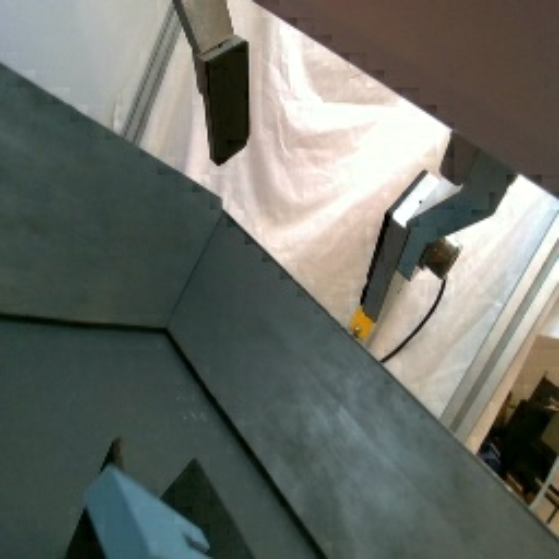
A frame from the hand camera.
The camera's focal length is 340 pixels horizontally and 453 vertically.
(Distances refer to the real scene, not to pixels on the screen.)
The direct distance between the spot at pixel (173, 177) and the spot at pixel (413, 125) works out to 43.4 centimeters.
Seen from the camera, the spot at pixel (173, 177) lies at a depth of 56.8 centimeters.
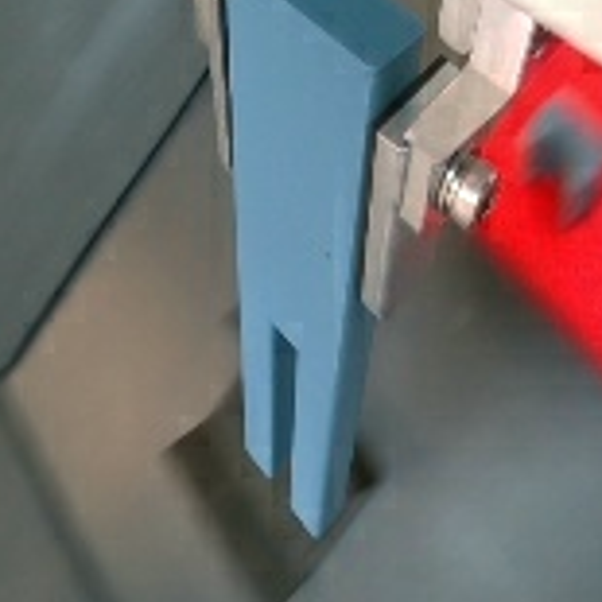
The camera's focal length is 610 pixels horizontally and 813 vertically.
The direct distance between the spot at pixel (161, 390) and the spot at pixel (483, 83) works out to 43.4 centimeters.
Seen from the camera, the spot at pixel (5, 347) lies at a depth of 55.2 centimeters.
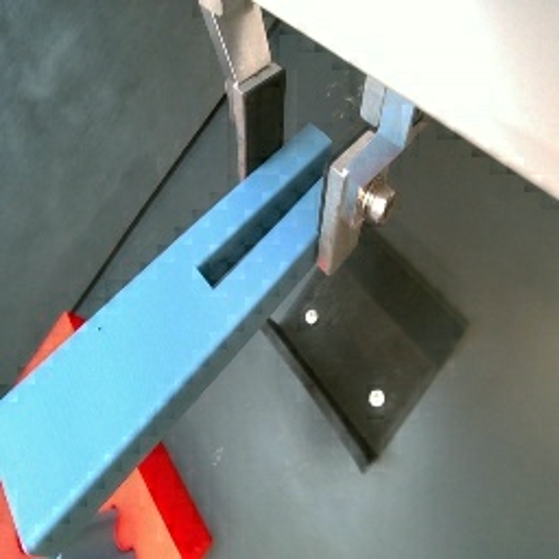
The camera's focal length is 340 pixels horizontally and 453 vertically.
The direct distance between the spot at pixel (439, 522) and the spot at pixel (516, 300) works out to 14.1 centimeters.
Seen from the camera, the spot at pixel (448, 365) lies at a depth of 27.1 centimeters.
